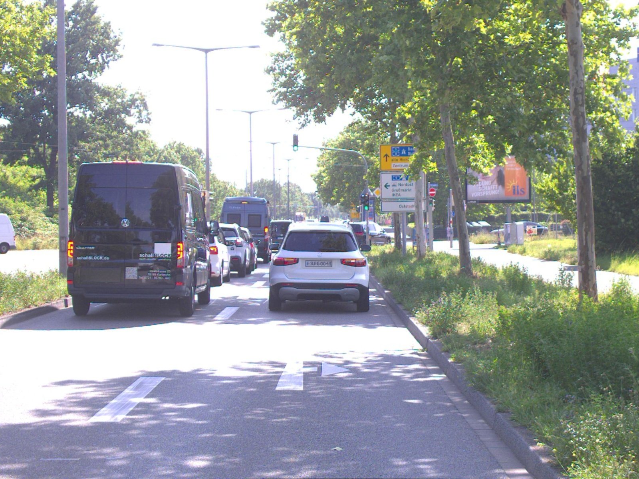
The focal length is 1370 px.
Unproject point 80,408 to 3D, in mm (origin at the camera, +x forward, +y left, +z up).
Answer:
(11498, 1999, -1409)

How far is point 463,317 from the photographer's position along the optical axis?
57.8 feet

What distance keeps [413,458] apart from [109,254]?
43.9ft

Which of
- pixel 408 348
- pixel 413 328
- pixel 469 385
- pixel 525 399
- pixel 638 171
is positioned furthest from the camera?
pixel 638 171

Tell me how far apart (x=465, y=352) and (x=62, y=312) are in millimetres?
10828

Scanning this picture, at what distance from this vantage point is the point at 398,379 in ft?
46.1

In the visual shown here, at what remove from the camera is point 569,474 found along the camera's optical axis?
7806 mm

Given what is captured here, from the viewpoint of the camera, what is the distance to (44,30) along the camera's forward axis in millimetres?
51966

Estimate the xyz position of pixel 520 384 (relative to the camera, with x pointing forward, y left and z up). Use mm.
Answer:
(11234, -1650, -1190)

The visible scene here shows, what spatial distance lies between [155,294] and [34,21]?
30.2 metres

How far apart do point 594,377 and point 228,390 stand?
367 cm

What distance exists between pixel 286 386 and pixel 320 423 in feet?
8.15

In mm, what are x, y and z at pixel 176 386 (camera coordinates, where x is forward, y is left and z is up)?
(13202, 1379, -1411)

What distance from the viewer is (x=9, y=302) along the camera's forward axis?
68.3ft

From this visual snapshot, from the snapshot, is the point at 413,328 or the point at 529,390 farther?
the point at 413,328

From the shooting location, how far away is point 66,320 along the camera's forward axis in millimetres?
21693

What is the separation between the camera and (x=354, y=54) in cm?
4808

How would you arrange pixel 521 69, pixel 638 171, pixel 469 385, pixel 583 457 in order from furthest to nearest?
pixel 638 171 > pixel 521 69 > pixel 469 385 > pixel 583 457

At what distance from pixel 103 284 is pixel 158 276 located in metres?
0.88

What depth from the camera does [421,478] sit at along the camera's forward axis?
848 centimetres

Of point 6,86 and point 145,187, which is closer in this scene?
point 145,187

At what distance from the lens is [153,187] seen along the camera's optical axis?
21947 millimetres
